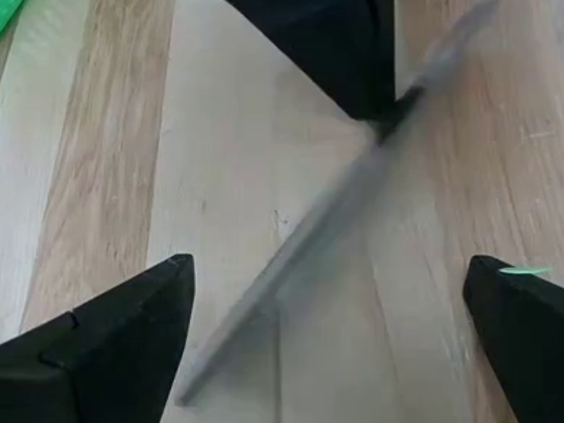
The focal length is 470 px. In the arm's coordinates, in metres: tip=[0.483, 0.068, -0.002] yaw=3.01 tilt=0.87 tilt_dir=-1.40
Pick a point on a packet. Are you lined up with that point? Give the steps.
Packet: at (288, 258)
Spot straight below the gripper: (348, 289)
Error right in the picture ≈ -0.016 m
Error up in the picture ≈ 0.010 m
Picture right, in the arm's axes = (cos(yaw), sin(yaw)) = (cos(3.01), sin(3.01)) = (-0.991, 0.131)
Picture up, in the arm's axes = (-sin(yaw), cos(yaw)) = (-0.131, -0.991)
Move = error right × picture right + error up × picture up = -0.016 × (-0.991, 0.131) + 0.010 × (-0.131, -0.991) = (0.015, -0.012) m
Target = tip + move = (0.483, 0.068) + (0.015, -0.012) = (0.498, 0.056) m
Distance to move = √(0.015² + (-0.012)²) = 0.019 m
Lined up (within 0.02 m)? 0.019 < 0.02, so yes
